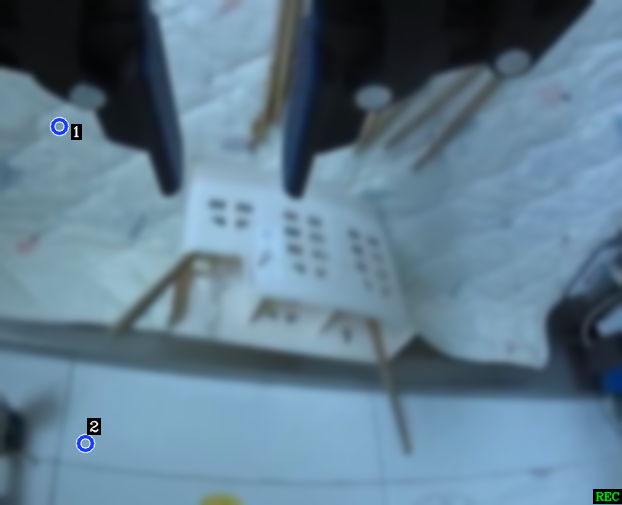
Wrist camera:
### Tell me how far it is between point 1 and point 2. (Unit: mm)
289 millimetres

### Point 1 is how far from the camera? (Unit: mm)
344 millimetres

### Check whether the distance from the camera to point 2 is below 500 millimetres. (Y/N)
Y

